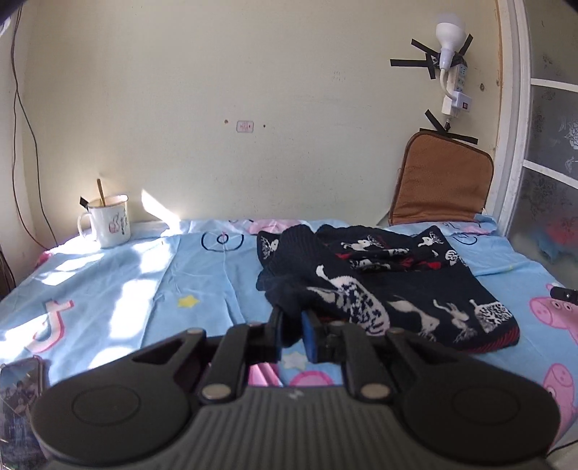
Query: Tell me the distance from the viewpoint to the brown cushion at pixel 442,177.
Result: Around 60.2cm
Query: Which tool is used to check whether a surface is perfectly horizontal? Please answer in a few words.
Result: A spirit level
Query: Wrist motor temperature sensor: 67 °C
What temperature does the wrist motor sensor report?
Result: The wrist motor sensor reports a temperature of 67 °C.
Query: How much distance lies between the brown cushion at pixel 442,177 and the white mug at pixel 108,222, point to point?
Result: Around 76.2cm
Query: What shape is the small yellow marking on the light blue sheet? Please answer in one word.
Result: Star
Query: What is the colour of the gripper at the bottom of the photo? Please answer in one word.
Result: Black
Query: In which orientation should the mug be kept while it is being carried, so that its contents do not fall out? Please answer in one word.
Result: Upright
